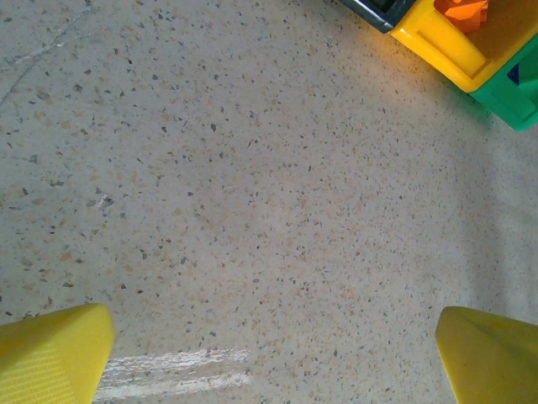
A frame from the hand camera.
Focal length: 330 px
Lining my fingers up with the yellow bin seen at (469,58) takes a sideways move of 6.2 inches right.
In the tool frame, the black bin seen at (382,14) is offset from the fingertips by 2.7 inches right, 3.4 inches up and 7.0 inches forward.
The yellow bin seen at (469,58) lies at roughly 10.4 inches from the camera.
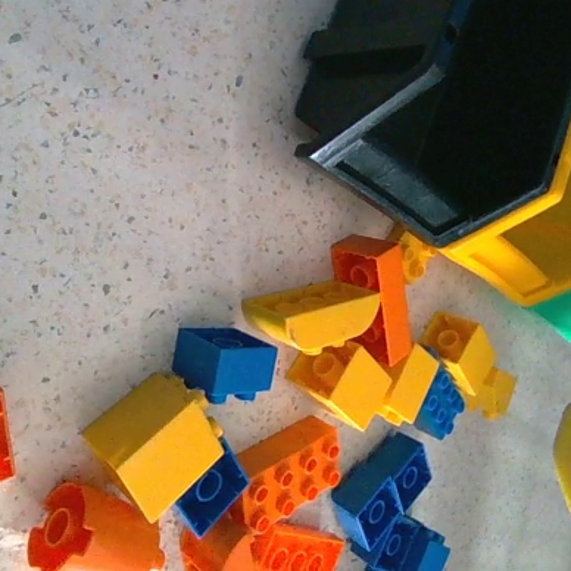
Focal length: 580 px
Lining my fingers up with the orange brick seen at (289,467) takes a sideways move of 0.4 inches right.
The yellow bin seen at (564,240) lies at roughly 14.5 inches from the camera.
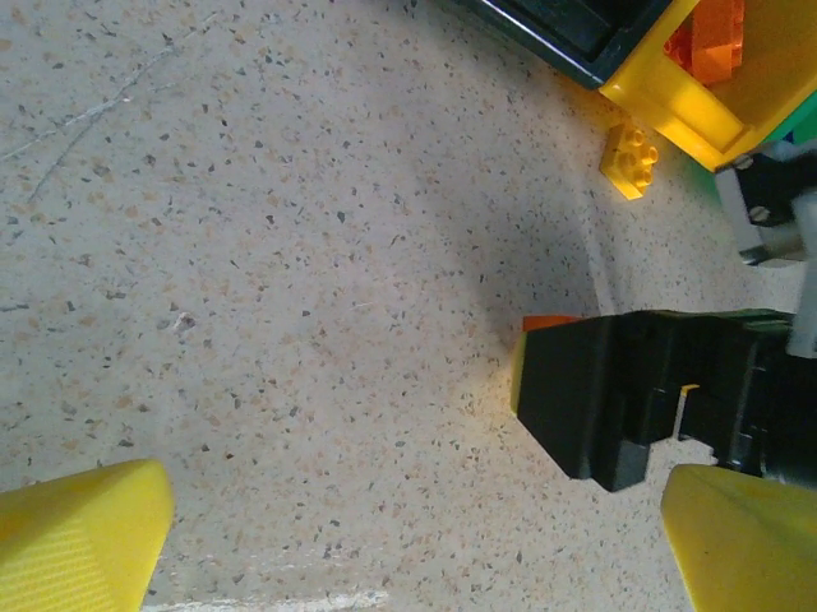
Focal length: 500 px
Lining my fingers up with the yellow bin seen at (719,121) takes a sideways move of 6.6 inches right.
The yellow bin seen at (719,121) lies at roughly 10.7 inches from the camera.
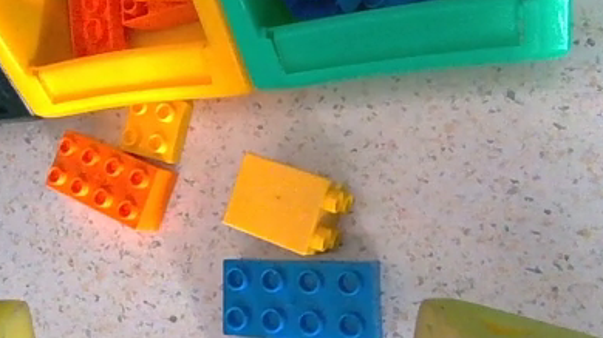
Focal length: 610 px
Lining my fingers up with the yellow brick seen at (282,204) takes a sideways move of 1.0 inches right.
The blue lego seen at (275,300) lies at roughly 9.8 inches from the camera.
